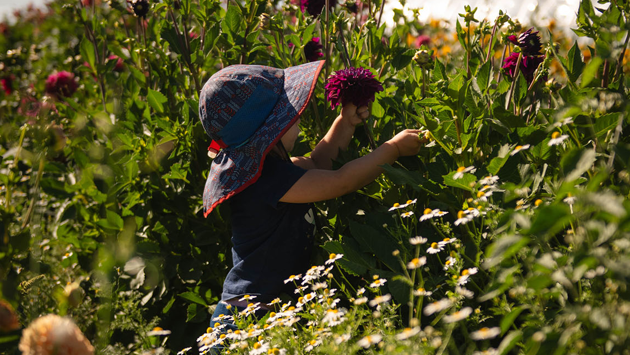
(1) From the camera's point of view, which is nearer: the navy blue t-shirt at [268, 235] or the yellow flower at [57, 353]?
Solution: the yellow flower
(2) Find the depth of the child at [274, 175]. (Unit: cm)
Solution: 118.3 cm
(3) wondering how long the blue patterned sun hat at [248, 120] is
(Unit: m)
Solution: 0.320 m
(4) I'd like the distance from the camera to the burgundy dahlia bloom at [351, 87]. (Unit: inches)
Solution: 44.6 in
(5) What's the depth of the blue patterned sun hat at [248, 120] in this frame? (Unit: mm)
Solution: 1175 mm
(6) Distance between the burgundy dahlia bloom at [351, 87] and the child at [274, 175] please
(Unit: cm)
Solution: 20.3 cm
